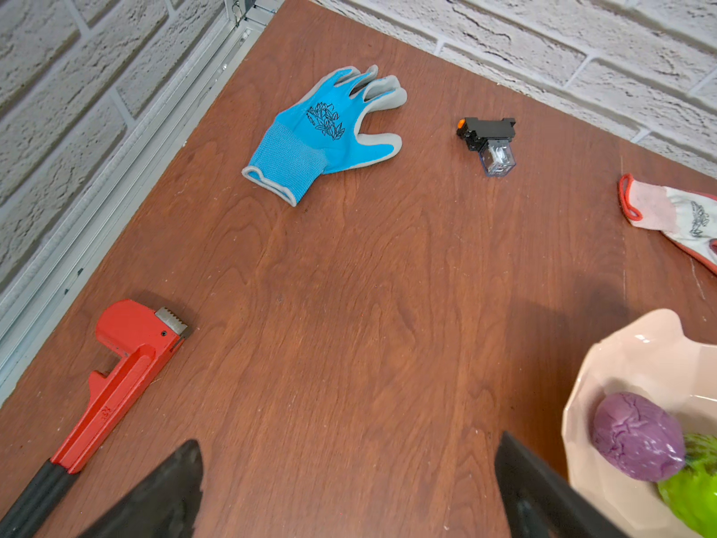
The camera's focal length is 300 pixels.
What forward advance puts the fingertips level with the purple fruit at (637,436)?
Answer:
about 9.5 cm
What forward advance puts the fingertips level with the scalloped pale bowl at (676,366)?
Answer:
about 16.0 cm
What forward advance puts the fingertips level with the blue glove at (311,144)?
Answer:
about 29.4 cm
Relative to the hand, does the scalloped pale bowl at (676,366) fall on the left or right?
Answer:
right
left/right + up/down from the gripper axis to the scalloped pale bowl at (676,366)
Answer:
right by 31.4 cm, down by 11.7 cm
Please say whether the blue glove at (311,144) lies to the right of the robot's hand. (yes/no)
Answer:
no
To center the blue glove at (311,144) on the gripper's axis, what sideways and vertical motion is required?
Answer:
left by 4.4 cm, up by 5.9 cm
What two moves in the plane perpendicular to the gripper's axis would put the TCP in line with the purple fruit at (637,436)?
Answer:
right by 22.5 cm, down by 12.4 cm
